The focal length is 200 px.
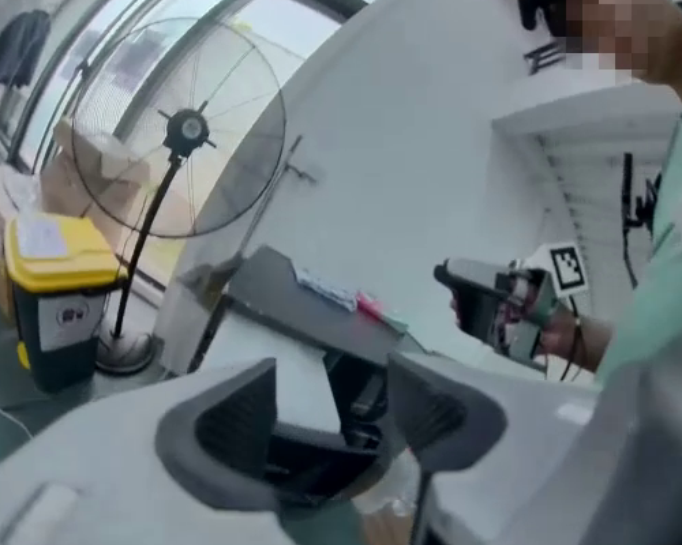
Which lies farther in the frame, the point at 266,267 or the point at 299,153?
the point at 299,153

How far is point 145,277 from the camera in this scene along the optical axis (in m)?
1.02

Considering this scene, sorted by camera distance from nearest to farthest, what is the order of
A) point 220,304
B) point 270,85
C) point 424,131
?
point 220,304 → point 270,85 → point 424,131

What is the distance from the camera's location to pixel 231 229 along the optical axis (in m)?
0.85

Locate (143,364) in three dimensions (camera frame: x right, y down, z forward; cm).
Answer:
(-100.6, 50.5, 75.7)

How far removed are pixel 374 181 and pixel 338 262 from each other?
1.543 ft

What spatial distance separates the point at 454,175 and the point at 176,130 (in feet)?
4.77

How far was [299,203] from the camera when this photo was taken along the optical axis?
0.95 metres

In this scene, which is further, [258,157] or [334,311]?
[258,157]

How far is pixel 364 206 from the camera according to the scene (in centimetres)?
104.9

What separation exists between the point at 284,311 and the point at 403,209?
991 mm

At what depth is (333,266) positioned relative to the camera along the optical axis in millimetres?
1101

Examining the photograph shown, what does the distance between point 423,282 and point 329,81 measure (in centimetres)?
129.3

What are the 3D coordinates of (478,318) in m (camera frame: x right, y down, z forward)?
(0.190, 0.065, 0.259)

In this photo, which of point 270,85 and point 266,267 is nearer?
point 266,267

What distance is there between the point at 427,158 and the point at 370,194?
0.43 meters

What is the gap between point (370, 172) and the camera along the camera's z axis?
3.283 ft

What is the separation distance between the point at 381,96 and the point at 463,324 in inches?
46.86

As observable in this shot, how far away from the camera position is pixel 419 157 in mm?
1047

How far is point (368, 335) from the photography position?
46.0 centimetres

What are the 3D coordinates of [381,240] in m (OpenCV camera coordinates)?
(0.226, -0.178, 1.133)

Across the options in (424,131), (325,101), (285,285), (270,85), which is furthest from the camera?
(424,131)

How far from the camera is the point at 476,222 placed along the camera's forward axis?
1.30 metres
